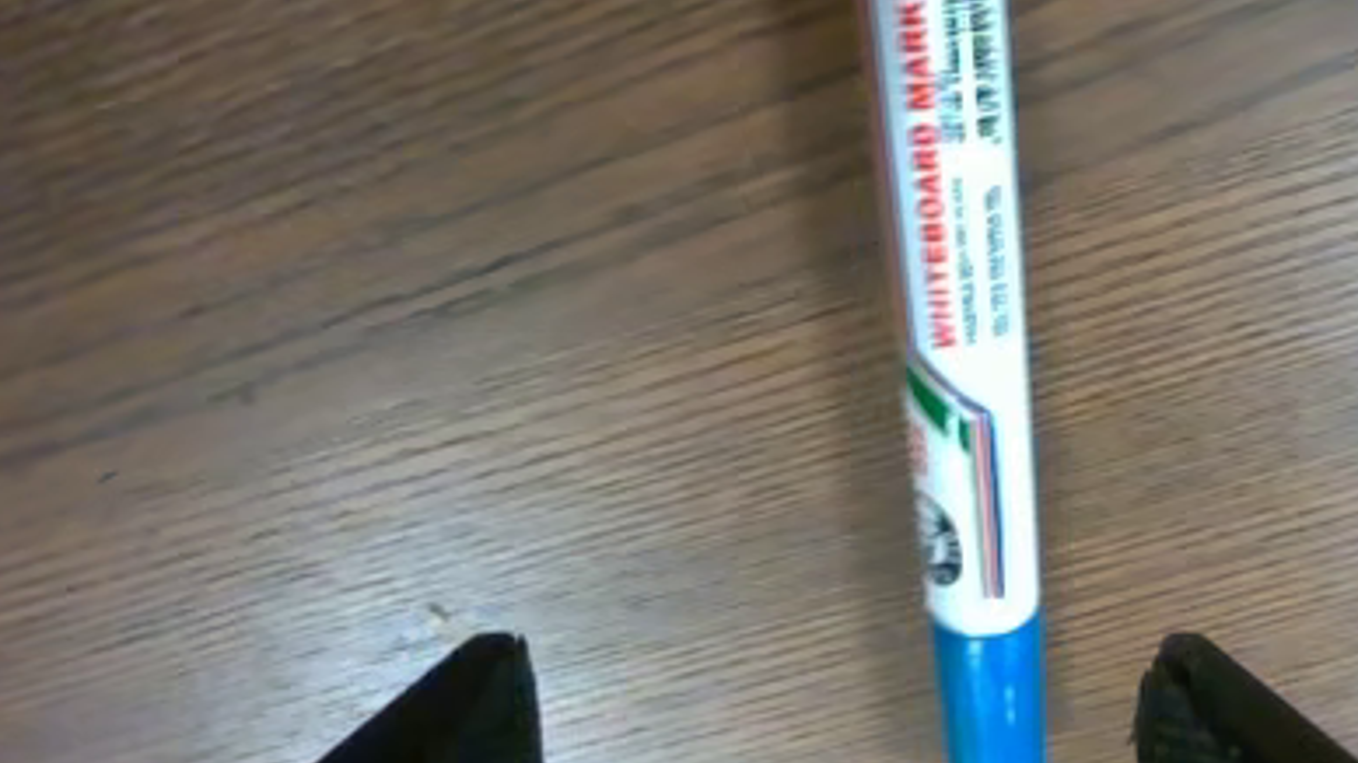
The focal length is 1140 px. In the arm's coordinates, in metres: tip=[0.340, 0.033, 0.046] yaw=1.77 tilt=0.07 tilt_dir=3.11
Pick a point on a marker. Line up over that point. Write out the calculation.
Marker: pixel (960, 285)
Spot straight below the gripper: (839, 382)
Error right in the picture ≈ 0.014 m
Error up in the picture ≈ 0.020 m
Picture right, in the arm's axes = (cos(yaw), sin(yaw)) = (cos(1.77), sin(1.77)) = (-0.198, 0.980)
Picture up, in the arm's axes = (-sin(yaw), cos(yaw)) = (-0.980, -0.198)
Move = error right × picture right + error up × picture up = 0.014 × (-0.198, 0.980) + 0.020 × (-0.980, -0.198) = (-0.022, 0.010) m
Goal = tip + move = (0.340, 0.033) + (-0.022, 0.010) = (0.318, 0.043) m
Distance to move = √((-0.022)² + 0.010²) = 0.024 m
Already lined up (within 0.02 m)? 0.024 ≥ 0.02, so no
